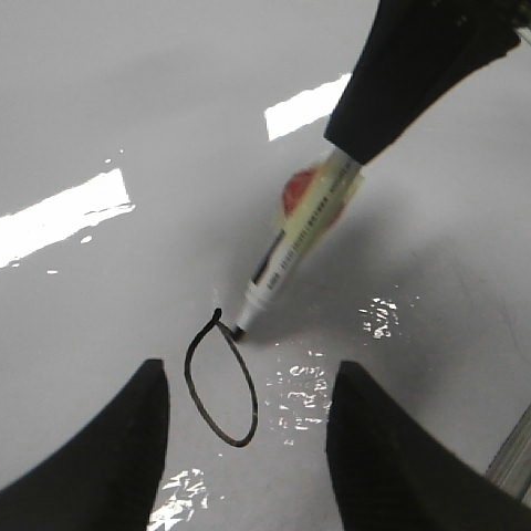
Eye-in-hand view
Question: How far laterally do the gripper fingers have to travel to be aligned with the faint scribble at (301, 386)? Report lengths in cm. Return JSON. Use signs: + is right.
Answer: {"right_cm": 2.8}

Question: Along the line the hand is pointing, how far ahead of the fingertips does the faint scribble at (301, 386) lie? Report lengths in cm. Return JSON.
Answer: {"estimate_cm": 12.8}

